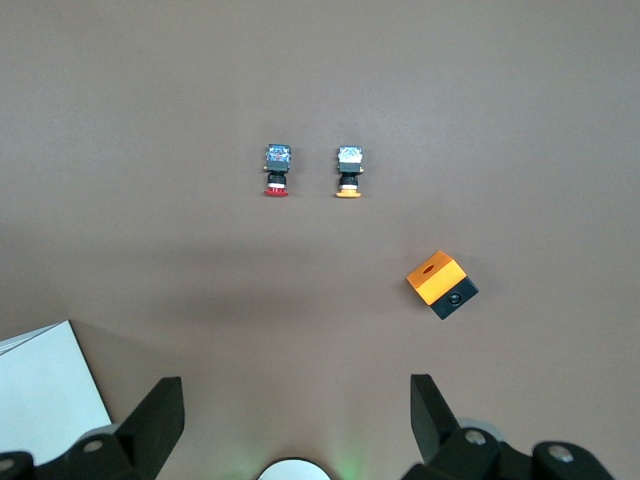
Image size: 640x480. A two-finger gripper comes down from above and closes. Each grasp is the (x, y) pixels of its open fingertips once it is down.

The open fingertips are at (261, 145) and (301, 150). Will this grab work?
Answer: Yes

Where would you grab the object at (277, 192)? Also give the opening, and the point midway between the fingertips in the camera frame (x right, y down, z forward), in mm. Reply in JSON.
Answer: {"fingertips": [[261, 169], [296, 173]], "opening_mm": 56, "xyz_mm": [-68, -111, 612]}

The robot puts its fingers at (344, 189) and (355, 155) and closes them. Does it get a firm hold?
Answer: No

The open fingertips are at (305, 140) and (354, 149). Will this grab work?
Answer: No

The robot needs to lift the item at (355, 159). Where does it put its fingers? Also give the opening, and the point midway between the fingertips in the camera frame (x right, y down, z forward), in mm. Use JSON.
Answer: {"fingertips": [[332, 171], [367, 173]], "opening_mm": 55, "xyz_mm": [44, -109, 610]}

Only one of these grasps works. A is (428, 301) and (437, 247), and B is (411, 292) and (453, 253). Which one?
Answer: B

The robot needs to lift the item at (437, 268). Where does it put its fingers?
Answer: [[418, 303], [465, 267]]

